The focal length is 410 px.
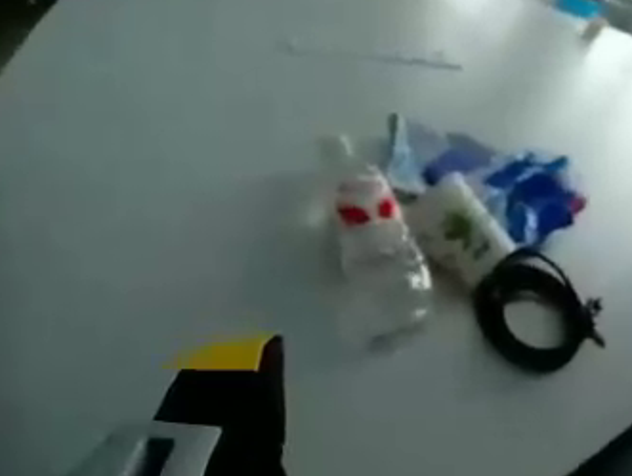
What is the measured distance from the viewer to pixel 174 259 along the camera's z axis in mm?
314

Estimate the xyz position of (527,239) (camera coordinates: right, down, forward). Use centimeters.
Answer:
(19.8, 0.6, 34.7)

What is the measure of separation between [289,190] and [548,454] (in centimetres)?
31.1

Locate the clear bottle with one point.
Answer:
(375,232)

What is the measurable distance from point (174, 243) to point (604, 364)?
1.257 ft

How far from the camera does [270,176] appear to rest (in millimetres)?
383

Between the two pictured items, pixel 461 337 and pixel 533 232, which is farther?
pixel 533 232

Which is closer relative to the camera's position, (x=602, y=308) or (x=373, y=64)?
(x=602, y=308)

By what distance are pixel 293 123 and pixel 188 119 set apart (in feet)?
0.39

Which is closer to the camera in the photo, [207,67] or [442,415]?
[442,415]

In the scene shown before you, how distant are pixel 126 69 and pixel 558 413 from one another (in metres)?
0.58

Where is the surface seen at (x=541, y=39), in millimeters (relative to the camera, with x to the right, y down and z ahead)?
(541, -498, 810)

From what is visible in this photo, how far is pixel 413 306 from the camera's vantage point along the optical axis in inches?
11.50

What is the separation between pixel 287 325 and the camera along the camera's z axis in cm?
29.5

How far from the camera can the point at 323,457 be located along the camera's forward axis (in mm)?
238

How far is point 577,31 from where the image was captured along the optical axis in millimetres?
978

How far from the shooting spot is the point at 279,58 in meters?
0.52

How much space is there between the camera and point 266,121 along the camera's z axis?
43.1 centimetres
